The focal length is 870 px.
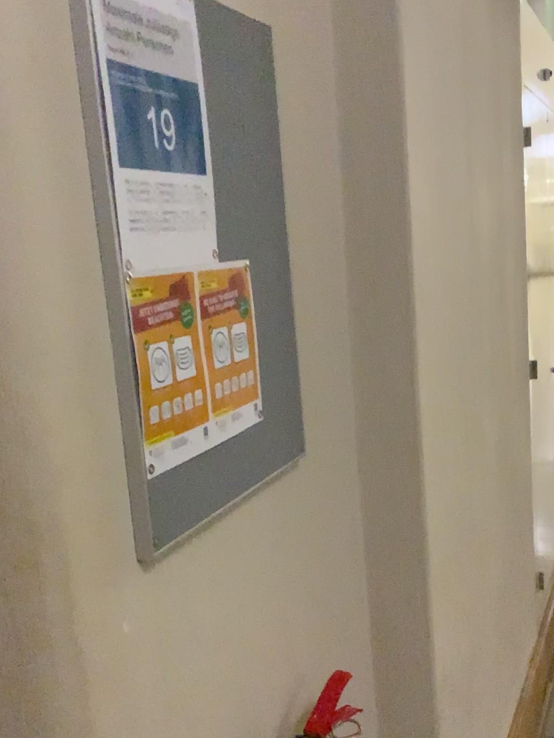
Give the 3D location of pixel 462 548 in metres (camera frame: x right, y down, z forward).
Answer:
(0.42, 0.41, 1.98)

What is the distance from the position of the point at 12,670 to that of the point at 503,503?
5.46 ft

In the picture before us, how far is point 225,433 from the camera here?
3.43 ft

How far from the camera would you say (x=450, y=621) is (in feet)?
5.51

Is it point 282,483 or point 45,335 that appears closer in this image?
point 45,335

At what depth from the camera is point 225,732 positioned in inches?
42.2

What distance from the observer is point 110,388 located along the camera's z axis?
84 centimetres

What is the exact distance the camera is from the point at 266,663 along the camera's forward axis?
47.0 inches

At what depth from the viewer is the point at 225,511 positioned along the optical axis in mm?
1081

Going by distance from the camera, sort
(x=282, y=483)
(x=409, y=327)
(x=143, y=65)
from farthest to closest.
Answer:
(x=409, y=327)
(x=282, y=483)
(x=143, y=65)

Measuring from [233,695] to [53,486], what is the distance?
478 mm

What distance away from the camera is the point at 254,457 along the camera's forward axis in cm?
112

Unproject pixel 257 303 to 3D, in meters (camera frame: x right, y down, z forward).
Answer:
(-0.03, -0.09, 1.15)

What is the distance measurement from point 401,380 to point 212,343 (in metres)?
0.58

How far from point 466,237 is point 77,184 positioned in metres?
1.41

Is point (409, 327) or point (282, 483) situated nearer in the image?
point (282, 483)

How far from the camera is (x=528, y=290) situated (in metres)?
3.59

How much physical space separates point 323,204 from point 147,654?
31.1 inches

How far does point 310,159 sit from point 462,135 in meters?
0.78

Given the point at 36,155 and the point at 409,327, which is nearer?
the point at 36,155

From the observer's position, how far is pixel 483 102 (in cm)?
223

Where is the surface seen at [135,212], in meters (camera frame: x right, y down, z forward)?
(-0.14, -0.16, 0.88)

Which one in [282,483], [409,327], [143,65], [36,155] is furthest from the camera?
[409,327]
